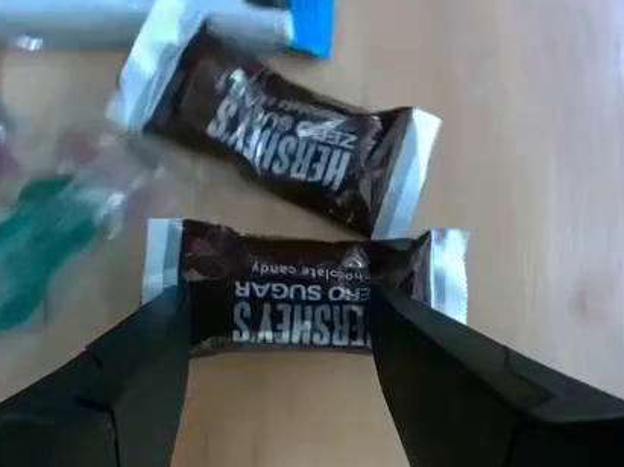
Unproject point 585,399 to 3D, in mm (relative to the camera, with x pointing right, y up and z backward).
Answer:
(33, -21, -66)

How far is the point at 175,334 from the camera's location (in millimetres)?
86

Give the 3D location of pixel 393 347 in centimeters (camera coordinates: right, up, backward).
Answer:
(1.5, -2.1, -9.6)

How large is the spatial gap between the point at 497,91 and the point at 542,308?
57 mm

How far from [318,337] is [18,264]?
0.209 ft

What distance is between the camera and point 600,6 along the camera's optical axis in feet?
0.48

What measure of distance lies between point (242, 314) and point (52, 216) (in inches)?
1.78

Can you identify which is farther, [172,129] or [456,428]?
[172,129]

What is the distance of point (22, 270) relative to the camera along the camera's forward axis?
0.09 meters

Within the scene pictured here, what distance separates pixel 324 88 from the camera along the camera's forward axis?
0.408 feet

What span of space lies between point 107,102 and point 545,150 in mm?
112

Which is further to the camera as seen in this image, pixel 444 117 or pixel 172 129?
pixel 444 117

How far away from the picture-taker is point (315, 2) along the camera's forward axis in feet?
0.40

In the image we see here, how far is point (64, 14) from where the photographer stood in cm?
10.4

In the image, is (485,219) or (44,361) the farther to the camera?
(485,219)

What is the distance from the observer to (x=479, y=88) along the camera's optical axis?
0.442 ft

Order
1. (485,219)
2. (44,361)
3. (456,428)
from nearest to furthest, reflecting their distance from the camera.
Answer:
(456,428)
(44,361)
(485,219)

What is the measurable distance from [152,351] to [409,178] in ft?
0.24

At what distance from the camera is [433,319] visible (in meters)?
0.09

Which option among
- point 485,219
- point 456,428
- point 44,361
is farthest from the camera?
point 485,219

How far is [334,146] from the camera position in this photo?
0.12 m

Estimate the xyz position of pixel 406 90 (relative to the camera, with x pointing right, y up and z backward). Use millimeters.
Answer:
(23, 37, -130)

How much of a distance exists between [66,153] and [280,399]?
0.246 ft
